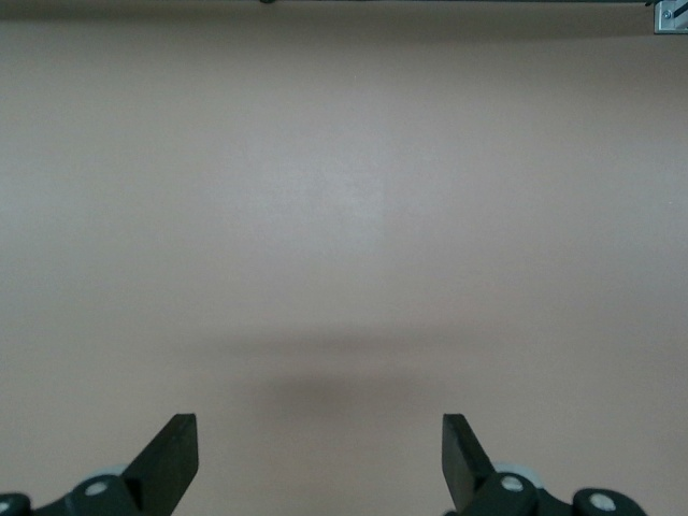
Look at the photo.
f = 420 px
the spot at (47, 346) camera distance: 58.4 cm
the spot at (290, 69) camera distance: 57.0 cm
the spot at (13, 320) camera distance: 58.2 cm
